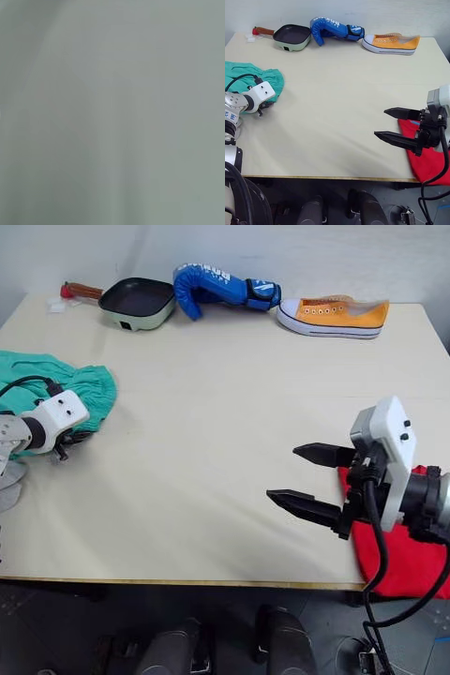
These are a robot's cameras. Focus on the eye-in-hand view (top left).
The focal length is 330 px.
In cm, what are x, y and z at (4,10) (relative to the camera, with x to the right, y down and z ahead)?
(-14.7, -13.9, 42.6)

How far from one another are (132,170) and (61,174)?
2.23 inches

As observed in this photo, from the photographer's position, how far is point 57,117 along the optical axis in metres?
0.296

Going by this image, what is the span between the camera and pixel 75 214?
0.790 feet

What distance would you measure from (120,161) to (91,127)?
42 millimetres

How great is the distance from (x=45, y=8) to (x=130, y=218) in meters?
0.292

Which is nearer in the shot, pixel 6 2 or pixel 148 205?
pixel 148 205

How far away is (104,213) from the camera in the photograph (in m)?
0.238

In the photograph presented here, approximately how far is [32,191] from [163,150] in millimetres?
106

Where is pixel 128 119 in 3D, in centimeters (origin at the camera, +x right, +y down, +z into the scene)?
(1.3, 0.5, 28.1)

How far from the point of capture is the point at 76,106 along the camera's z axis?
11.79 inches

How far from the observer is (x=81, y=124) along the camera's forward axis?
286 millimetres

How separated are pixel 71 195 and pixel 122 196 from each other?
0.129 feet

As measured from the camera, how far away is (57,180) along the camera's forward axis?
259 mm

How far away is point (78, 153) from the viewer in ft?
0.887

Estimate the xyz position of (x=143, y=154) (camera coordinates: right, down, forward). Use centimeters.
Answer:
(2.4, 3.2, 25.9)

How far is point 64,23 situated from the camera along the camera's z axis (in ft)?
1.263

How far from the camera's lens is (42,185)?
0.259 meters

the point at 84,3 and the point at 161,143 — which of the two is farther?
the point at 84,3

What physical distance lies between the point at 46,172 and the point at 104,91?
0.295ft

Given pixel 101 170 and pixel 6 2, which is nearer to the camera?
pixel 101 170
